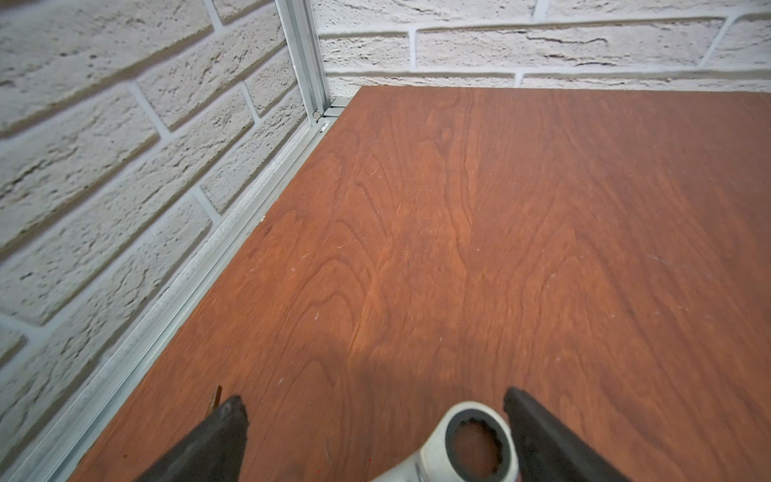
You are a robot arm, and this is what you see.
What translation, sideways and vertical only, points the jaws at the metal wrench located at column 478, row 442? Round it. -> Right: 5 cm; down: 5 cm
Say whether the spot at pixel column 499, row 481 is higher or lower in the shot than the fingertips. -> Lower
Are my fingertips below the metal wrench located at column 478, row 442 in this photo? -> No
